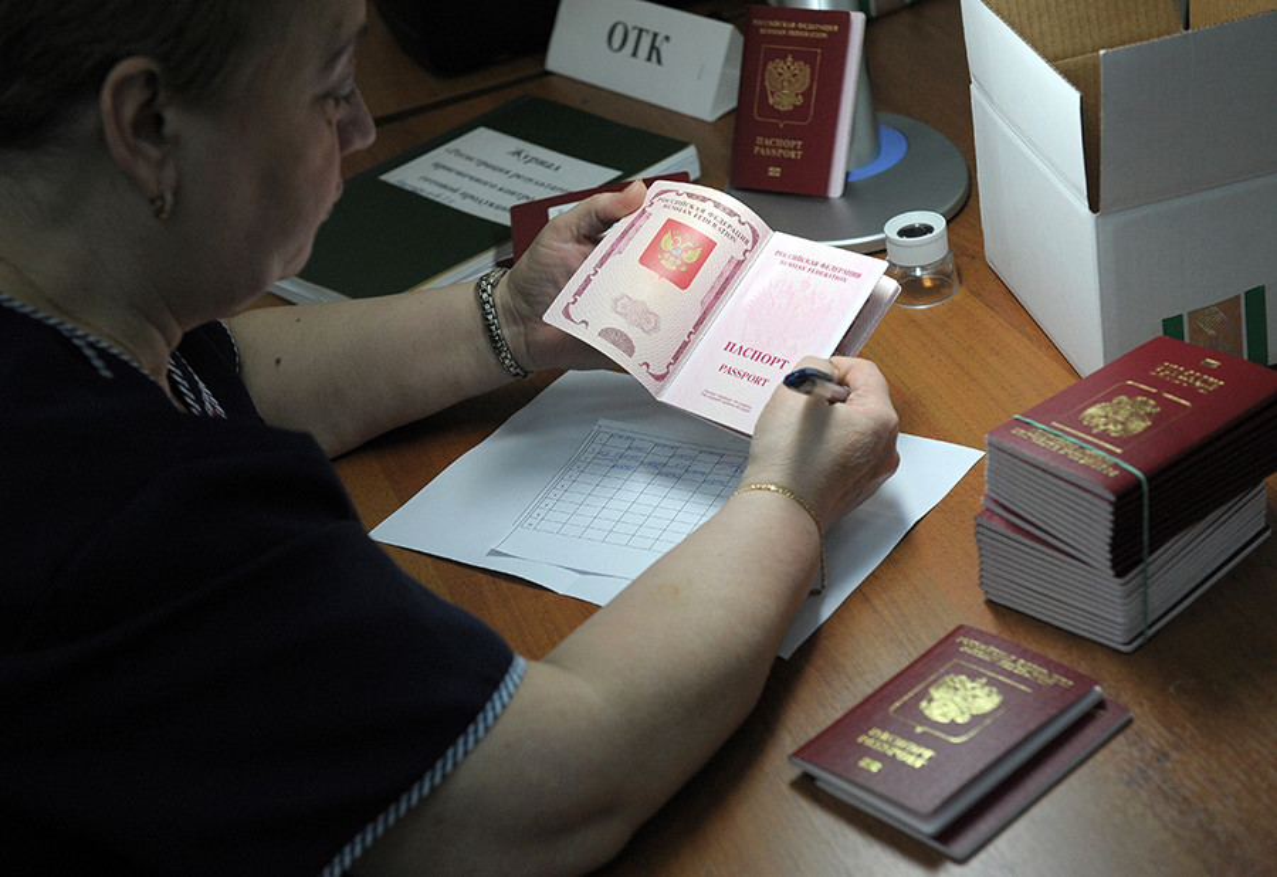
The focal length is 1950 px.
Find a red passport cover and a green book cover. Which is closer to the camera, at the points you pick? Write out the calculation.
Red passport cover: pixel (948, 730), depth: about 77.3 cm
Green book cover: pixel (443, 232), depth: about 118.3 cm
Comparison: 77.3 < 118.3
Closer to the camera: red passport cover
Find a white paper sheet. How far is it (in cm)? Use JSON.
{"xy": [623, 402], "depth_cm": 101.8}
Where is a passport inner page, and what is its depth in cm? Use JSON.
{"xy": [774, 328], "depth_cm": 96.1}
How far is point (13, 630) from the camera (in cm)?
71.6
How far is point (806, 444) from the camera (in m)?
0.876
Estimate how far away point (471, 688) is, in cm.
75.5
